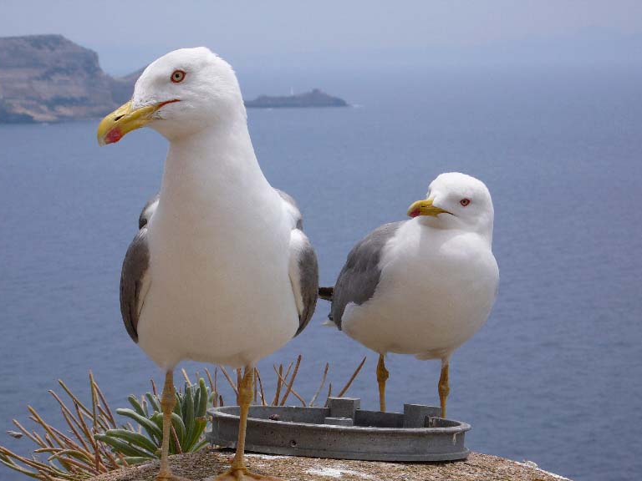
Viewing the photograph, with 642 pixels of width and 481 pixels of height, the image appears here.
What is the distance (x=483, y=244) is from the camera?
4201mm

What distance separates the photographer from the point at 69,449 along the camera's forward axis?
14.3 ft

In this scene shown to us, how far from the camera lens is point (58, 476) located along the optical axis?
14.7 feet

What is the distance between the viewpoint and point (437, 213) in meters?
4.16

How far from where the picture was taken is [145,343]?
321 cm

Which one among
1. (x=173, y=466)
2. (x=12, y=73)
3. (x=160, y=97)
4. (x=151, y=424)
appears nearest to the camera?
(x=160, y=97)

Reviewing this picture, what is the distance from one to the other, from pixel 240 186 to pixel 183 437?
1850 mm

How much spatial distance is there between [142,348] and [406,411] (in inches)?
48.3

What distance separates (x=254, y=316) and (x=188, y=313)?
0.66 ft

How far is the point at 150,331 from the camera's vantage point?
312 centimetres

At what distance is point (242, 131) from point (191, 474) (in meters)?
1.26

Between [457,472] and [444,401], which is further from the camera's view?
[444,401]

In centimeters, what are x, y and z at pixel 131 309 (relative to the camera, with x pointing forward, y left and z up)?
(313, 60, -22)

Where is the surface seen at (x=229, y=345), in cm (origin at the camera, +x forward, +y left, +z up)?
(306, 28, -33)

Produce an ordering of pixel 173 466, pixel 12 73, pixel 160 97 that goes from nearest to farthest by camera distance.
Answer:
pixel 160 97
pixel 173 466
pixel 12 73

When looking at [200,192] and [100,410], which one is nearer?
[200,192]

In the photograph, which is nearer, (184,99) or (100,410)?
(184,99)

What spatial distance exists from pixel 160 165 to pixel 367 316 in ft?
59.9

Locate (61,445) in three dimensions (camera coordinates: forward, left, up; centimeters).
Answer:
(490, 129, -102)

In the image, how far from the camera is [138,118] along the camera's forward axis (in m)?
2.71

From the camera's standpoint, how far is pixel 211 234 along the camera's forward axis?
2.85 metres

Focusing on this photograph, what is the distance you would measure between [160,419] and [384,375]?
1085mm

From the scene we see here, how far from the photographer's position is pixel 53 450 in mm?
4269
